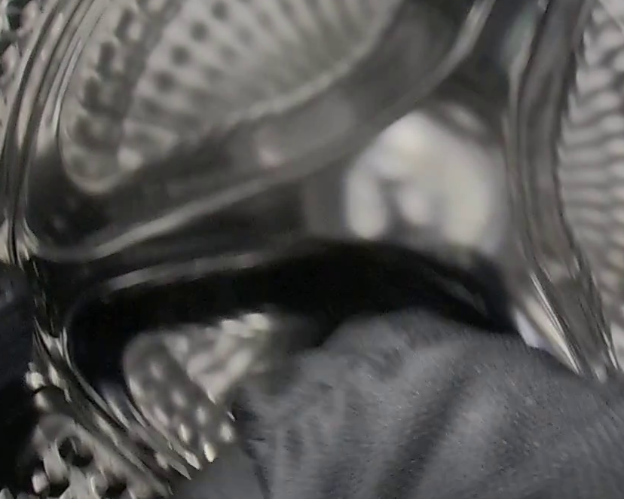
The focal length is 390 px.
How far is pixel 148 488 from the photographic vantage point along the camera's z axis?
22.5 cm

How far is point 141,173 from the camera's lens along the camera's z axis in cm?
22.9

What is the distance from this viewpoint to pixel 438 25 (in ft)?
0.60

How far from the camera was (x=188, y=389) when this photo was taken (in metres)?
0.24

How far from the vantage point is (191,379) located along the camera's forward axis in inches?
9.45

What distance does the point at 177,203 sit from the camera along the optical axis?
0.22 metres

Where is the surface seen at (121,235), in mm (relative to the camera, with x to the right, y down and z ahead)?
(-109, -12, 234)

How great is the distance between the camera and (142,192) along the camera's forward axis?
229 millimetres

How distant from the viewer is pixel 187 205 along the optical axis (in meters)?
0.22

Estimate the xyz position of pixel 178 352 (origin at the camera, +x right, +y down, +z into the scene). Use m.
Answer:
(-0.083, 0.058, 0.241)

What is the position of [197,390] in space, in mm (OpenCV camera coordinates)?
(-74, 81, 238)

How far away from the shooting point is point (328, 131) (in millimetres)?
197
